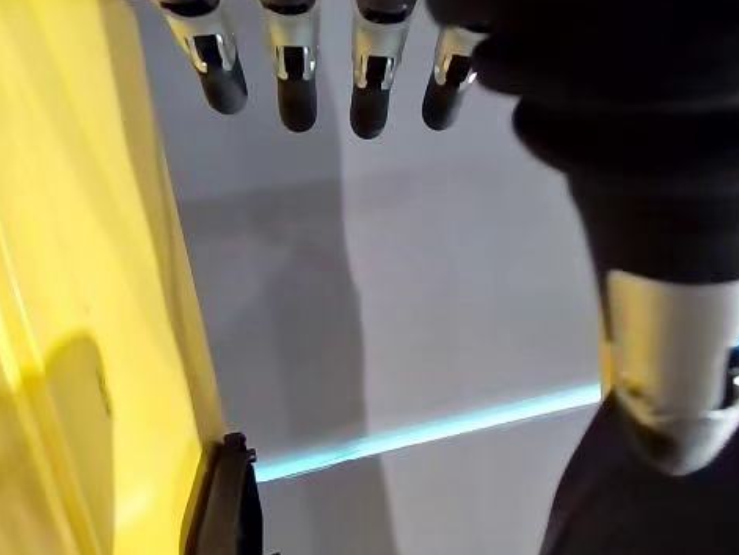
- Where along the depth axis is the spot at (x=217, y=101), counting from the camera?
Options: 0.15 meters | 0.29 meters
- 0.15 meters
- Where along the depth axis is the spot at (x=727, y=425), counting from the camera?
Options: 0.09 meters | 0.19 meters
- 0.09 meters
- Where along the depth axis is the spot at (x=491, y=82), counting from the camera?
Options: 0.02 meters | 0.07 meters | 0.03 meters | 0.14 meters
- 0.07 meters
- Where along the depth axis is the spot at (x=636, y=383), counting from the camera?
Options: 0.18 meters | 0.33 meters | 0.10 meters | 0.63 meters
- 0.10 meters
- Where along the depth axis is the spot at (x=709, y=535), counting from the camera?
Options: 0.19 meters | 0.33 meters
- 0.19 meters
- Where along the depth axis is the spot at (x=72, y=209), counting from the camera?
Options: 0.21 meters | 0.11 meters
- 0.21 meters
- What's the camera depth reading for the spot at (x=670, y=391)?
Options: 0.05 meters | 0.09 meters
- 0.09 meters
